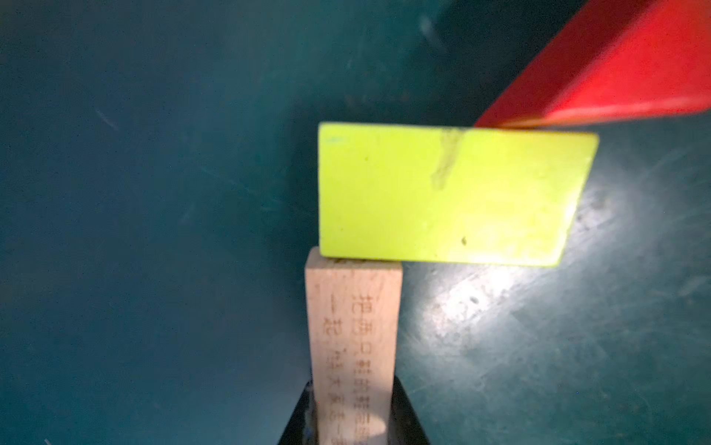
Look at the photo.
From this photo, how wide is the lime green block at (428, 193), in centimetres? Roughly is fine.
3 cm
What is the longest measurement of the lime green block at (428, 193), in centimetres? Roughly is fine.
6 cm
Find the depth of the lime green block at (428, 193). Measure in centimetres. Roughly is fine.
6 cm
